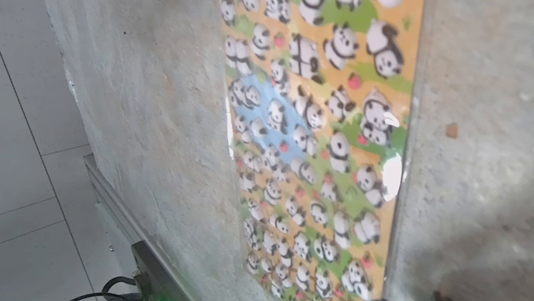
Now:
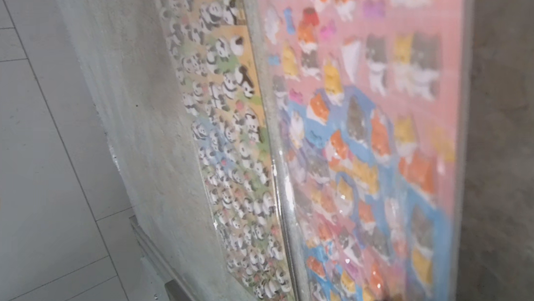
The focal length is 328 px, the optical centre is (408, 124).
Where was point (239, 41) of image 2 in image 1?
out of view
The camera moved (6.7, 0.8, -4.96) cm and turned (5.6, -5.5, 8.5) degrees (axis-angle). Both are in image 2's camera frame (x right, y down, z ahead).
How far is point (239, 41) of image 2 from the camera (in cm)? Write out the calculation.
In image 1: out of view, so can't triangulate
Estimated depth ≈ 12.5 cm
